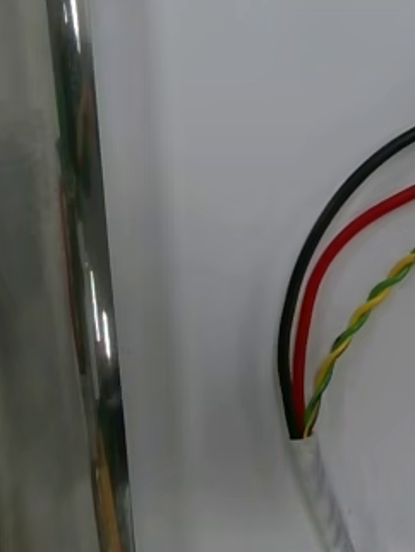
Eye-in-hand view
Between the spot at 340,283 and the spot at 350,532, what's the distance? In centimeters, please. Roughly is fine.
around 4 cm
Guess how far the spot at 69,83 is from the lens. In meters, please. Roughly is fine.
around 0.10 m
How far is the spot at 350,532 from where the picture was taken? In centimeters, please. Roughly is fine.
around 11 cm
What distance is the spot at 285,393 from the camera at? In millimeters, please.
around 111 mm
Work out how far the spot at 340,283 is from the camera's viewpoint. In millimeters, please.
around 107 mm
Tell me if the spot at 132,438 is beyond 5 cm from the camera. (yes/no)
yes
